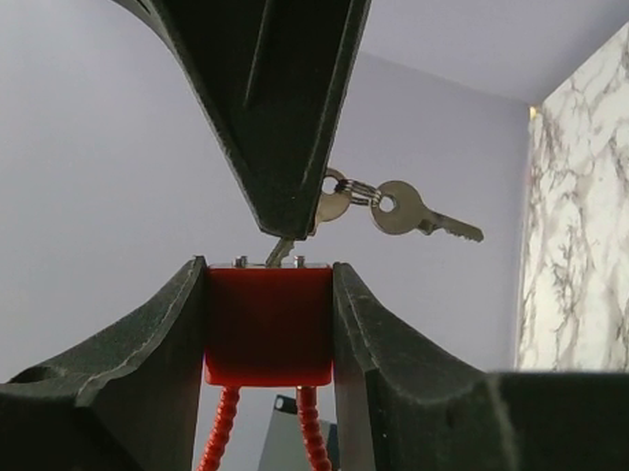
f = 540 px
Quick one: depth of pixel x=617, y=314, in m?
0.598
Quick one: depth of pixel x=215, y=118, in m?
0.140
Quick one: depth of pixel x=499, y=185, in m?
0.893
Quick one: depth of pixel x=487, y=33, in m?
0.833
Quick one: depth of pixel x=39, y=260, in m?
0.682
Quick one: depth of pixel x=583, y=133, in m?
0.762
